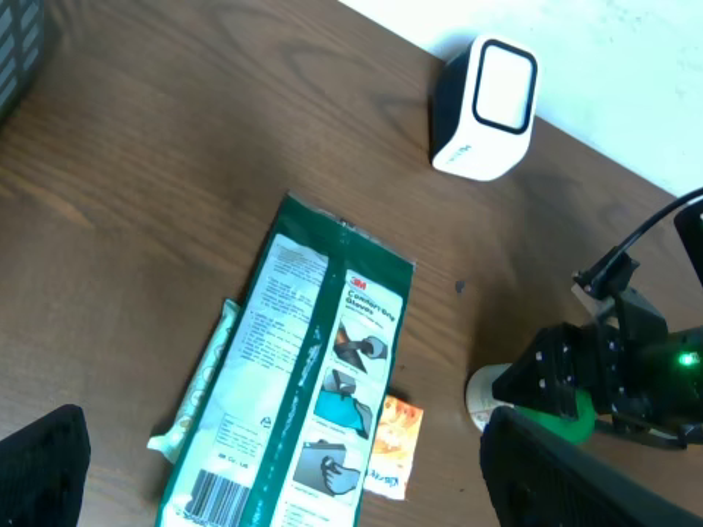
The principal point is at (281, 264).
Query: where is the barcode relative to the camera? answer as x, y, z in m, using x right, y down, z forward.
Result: (-0.042, 0.150, 0.308)
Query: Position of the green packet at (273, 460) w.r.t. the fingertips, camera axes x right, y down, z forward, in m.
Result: (-0.005, 0.101, 0.231)
